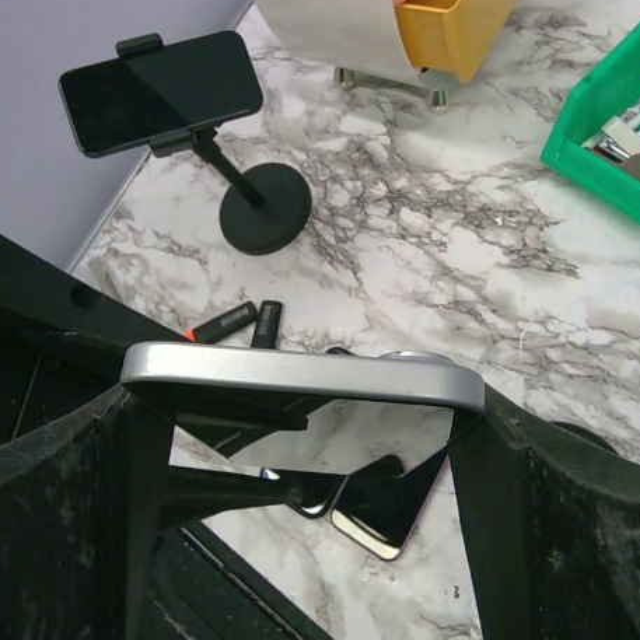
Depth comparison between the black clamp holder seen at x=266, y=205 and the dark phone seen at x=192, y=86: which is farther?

Looks like the black clamp holder.

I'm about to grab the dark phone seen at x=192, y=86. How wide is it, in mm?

Something like 68 mm.

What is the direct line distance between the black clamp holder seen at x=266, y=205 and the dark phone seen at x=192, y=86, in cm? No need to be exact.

Looks like 20 cm.

